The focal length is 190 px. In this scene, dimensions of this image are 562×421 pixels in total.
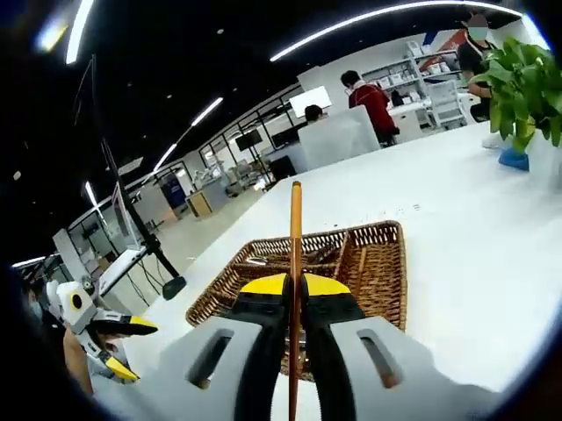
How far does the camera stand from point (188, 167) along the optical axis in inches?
218.88

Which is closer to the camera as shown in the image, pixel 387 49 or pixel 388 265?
pixel 388 265

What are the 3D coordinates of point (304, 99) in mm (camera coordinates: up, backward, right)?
(1542, -2698, 210)

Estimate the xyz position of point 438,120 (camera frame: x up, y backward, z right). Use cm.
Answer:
(90.5, -157.5, 177.1)

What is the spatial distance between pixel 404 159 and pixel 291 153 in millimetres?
3682

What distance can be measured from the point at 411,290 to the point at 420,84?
4946 millimetres

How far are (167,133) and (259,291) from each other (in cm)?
550.6

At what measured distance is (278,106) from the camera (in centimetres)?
529.9

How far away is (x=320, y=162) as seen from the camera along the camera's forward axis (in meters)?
1.065

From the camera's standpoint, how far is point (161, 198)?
5.185 meters

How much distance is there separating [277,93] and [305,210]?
564.6 centimetres

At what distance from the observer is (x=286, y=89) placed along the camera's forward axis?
5.068 meters

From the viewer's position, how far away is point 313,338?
2.45 inches

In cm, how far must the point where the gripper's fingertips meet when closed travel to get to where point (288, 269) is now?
19.3

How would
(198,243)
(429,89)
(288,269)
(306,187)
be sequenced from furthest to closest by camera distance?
(198,243)
(429,89)
(306,187)
(288,269)

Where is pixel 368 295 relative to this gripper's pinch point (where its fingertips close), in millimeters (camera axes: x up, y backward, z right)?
(-88, -96, 100)

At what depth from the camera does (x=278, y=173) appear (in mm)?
4348

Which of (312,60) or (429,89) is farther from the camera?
(312,60)

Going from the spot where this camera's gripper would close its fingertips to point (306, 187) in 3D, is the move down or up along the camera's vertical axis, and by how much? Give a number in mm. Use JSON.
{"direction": "up", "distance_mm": 93}

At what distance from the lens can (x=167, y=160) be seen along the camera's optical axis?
514.0cm

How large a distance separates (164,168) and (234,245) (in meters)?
6.161

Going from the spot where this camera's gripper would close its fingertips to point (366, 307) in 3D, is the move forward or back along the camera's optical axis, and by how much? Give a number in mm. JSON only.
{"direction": "forward", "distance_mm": 79}

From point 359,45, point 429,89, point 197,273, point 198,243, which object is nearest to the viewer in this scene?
point 197,273

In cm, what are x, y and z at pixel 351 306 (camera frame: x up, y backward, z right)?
(-5.1, -7.2, 2.8)

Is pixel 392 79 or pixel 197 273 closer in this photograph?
pixel 197 273

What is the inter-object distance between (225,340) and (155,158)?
21.591ft

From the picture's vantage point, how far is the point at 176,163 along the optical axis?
5.375m
